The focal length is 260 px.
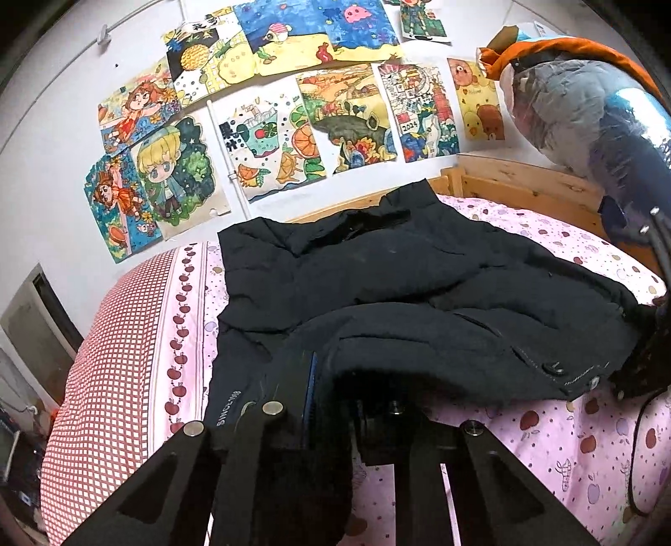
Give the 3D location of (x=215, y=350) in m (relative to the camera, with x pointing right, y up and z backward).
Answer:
(-0.159, -0.078, -0.323)

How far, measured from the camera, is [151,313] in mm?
333

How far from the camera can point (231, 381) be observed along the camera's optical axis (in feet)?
0.828

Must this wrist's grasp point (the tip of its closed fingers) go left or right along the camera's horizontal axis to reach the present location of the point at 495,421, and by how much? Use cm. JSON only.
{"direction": "right", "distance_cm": 12.7}

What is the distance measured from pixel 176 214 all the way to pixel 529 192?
1035 mm

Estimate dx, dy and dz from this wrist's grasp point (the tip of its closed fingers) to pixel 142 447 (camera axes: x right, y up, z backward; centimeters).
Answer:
(-19.0, -12.0, -4.2)

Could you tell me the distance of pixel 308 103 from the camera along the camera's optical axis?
62.5 centimetres

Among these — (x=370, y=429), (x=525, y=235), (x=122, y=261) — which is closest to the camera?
(x=370, y=429)

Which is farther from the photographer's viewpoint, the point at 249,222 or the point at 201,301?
the point at 249,222

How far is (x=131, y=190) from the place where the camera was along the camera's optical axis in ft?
1.979

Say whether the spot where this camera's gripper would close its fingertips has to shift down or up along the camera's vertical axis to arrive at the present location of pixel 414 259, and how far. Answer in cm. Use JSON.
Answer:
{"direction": "up", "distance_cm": 7.7}

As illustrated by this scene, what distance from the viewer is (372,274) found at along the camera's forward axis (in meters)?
0.321

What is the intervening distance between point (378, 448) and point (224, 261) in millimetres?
441

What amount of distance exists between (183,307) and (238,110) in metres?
0.605

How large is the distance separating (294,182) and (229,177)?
20.3 centimetres

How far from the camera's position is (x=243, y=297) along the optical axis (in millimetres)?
376

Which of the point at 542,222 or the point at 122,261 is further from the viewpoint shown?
the point at 122,261

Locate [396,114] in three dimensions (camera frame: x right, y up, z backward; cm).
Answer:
(21.5, 58.9, -68.9)

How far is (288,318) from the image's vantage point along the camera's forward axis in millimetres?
330

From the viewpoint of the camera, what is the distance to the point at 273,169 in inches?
27.75

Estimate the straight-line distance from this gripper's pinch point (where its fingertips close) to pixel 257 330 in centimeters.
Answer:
22.1

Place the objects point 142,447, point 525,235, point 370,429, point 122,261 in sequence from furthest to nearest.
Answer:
1. point 122,261
2. point 525,235
3. point 142,447
4. point 370,429

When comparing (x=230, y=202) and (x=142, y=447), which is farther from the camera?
(x=230, y=202)

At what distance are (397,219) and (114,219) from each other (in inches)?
35.15

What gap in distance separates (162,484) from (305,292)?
1.048ft

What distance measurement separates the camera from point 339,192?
785mm

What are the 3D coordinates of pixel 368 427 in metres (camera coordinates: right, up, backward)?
(0.011, -0.042, -0.072)
